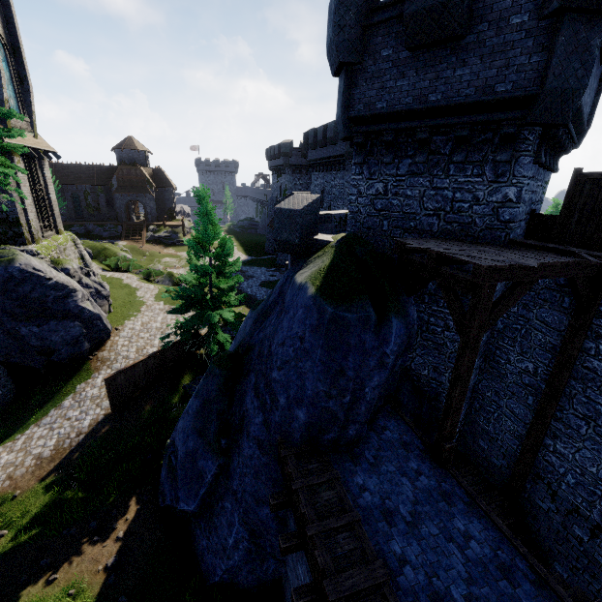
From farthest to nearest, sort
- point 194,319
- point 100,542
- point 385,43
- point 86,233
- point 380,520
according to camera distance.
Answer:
point 86,233, point 194,319, point 100,542, point 385,43, point 380,520

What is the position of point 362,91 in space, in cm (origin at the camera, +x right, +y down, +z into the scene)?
(177, -604, 898)

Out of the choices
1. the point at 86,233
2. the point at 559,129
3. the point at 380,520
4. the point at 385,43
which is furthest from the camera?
the point at 86,233

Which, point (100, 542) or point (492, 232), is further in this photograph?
point (100, 542)

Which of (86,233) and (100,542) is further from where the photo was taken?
(86,233)

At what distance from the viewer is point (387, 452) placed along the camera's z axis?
798 cm

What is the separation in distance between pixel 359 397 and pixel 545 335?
5370 millimetres

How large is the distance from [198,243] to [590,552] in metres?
19.0

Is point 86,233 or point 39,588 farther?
point 86,233

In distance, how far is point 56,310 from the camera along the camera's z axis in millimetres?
16498

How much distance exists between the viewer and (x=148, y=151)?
55.3m

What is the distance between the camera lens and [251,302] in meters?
32.6

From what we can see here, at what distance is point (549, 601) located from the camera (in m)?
5.19

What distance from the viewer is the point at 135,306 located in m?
24.1

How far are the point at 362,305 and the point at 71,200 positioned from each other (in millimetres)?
63013

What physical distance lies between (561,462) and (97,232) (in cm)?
5860

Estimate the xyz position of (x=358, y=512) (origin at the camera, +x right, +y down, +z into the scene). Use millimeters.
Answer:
(1207, 4444, 6479)

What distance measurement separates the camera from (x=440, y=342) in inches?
381

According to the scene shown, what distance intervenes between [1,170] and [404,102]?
1546cm

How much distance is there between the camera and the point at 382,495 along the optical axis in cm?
687

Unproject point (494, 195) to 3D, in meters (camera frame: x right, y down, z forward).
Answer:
(4.88, -2.65, 7.86)

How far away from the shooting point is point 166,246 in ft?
170

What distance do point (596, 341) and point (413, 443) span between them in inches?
196
